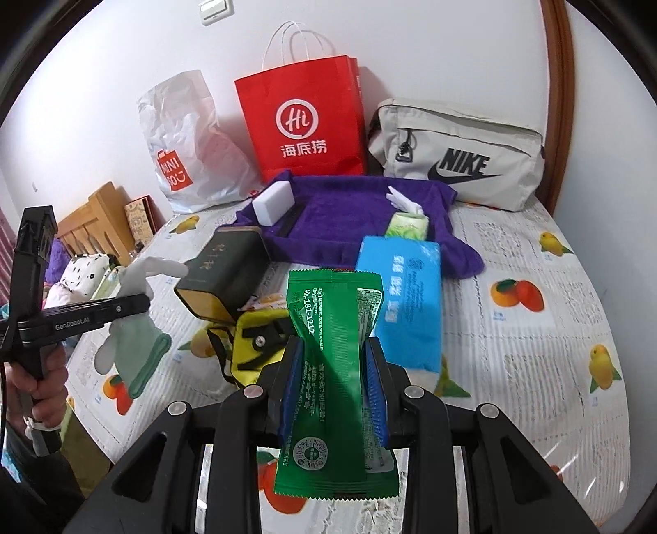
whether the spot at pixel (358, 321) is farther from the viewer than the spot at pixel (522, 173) No
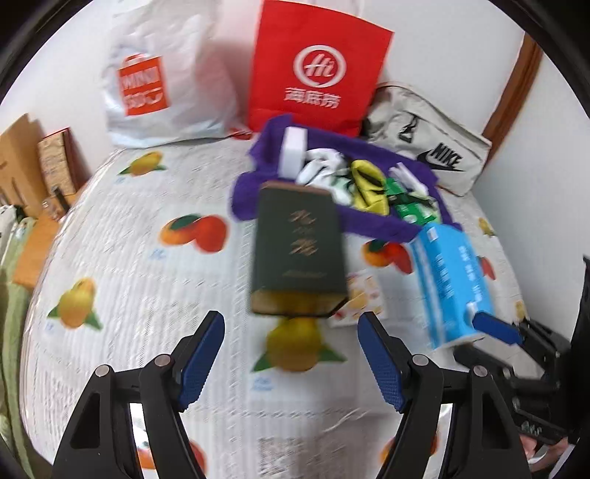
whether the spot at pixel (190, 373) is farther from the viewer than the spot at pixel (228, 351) No
